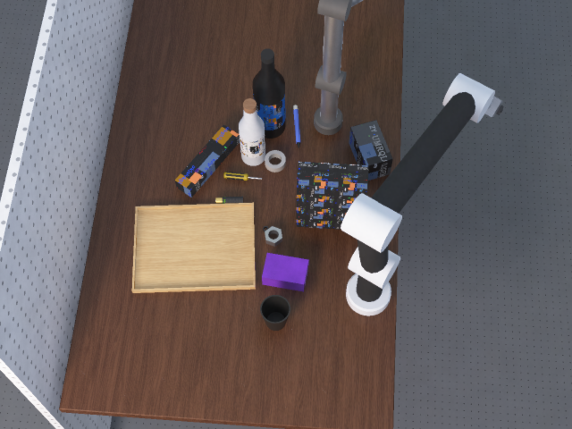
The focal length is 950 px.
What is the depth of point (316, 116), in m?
2.34
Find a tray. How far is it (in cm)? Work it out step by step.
Pixel: (194, 248)
Edges: (134, 249), (254, 245)
Size in the image = sqrt((254 - 134)**2 + (249 - 245)**2) = 120 px
Physical size ~ 28.0 cm
Distance = focal length * physical size / size in the image = 950 * 28.0 / 120 = 221.7 cm
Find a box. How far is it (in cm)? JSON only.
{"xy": [328, 192], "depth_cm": 207.6}
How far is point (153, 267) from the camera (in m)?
2.20
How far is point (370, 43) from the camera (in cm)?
247.7
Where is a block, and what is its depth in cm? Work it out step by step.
Pixel: (285, 272)
Edges: (264, 268), (305, 275)
Size in the image = sqrt((305 - 264)**2 + (275 - 268)**2) = 42 px
Physical size ~ 9.5 cm
Distance = focal length * physical size / size in the image = 950 * 9.5 / 42 = 214.9 cm
